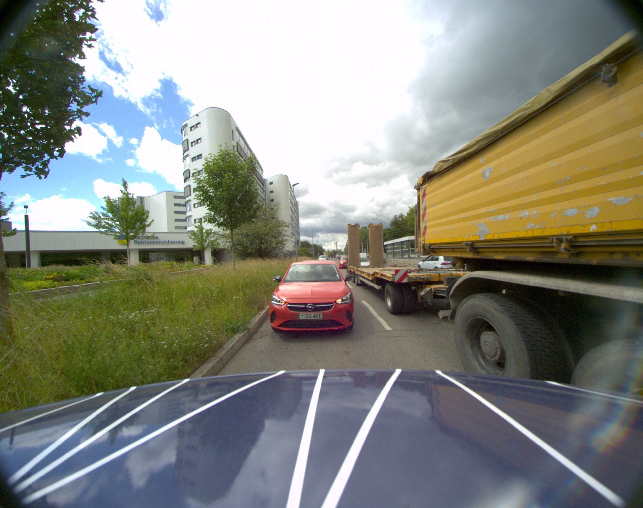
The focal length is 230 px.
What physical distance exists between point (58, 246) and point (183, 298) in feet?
125

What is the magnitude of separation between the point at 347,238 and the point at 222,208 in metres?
7.55

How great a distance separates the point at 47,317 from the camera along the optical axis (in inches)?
194

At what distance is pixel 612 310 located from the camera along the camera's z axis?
1.46m

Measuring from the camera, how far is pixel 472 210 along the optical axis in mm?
2310

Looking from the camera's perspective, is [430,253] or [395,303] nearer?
[430,253]

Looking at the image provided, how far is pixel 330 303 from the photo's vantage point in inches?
163

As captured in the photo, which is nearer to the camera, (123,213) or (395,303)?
(395,303)

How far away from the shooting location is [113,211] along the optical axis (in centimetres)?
1540

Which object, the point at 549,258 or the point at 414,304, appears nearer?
the point at 549,258

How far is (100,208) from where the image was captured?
15.2m

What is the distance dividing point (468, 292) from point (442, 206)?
44.4 inches

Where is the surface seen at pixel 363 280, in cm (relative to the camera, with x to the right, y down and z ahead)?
(180, 106, 991)

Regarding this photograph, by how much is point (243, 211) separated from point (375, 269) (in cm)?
724

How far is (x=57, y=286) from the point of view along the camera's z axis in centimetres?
1079

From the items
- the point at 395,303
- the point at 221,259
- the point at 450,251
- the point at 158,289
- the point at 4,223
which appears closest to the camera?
the point at 450,251

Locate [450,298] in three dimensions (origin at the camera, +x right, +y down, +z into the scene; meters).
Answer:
(1.67, 0.55, 2.96)

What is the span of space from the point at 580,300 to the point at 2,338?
7.43m

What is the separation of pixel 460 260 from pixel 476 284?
0.55 m

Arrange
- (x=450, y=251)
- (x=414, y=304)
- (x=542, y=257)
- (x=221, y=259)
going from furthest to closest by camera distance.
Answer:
(x=221, y=259) → (x=414, y=304) → (x=450, y=251) → (x=542, y=257)

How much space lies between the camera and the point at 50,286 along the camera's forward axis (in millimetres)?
10580

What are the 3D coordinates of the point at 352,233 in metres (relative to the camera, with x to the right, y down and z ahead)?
(1.88, -1.46, 14.34)

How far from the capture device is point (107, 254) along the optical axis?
126 feet
